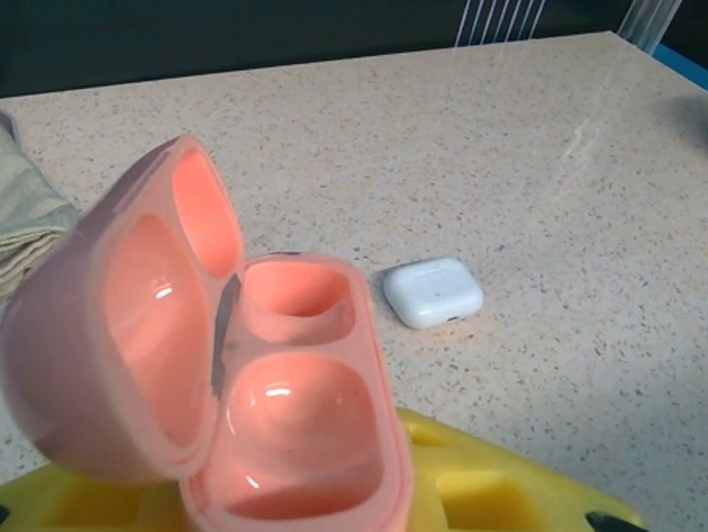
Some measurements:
The scene depth at the pink case at x=286, y=426 is 6.7 cm.
Edge to edge, the white case at x=430, y=291 spans 5.9 cm.
